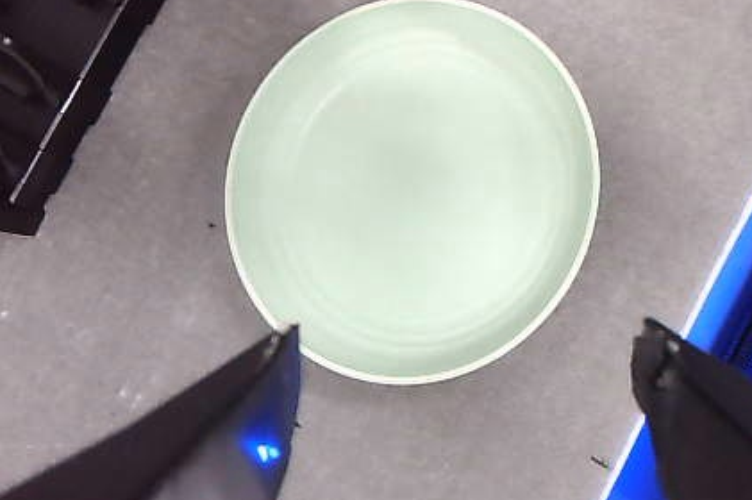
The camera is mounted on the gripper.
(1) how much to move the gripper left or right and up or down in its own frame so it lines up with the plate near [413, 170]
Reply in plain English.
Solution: Move the gripper 30 mm to the left and 73 mm down.
